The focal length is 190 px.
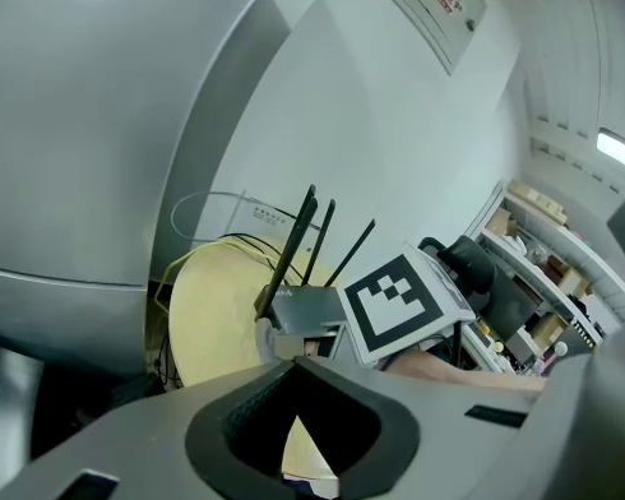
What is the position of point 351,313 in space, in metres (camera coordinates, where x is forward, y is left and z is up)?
(0.133, -0.028, -0.045)

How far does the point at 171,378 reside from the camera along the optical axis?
58.8 cm

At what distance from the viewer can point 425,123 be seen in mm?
623

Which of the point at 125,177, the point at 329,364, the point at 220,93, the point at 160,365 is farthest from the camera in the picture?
the point at 160,365

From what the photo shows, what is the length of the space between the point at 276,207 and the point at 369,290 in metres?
0.526

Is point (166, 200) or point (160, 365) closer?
point (166, 200)

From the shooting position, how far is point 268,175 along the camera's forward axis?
54.2cm

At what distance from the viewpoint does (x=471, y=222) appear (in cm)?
163.1

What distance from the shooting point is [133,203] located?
17.9cm

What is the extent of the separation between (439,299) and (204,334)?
0.889 feet

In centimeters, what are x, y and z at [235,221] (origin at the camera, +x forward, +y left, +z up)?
(57.5, 24.1, 9.2)

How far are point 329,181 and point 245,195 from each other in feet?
0.911

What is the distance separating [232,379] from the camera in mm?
74

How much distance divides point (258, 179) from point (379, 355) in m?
0.548

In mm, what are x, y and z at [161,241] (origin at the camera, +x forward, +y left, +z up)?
(522, 489, 32)

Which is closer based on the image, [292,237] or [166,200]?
[292,237]

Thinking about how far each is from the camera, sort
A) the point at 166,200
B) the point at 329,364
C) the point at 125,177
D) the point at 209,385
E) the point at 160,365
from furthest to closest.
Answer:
the point at 160,365
the point at 166,200
the point at 125,177
the point at 329,364
the point at 209,385

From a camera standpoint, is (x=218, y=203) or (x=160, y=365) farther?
(x=160, y=365)

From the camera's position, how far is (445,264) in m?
0.881

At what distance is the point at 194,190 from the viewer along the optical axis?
48.1cm

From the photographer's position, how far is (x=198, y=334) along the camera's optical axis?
8.70 inches

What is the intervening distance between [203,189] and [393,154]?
2.150 feet

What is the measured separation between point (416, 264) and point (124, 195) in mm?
308
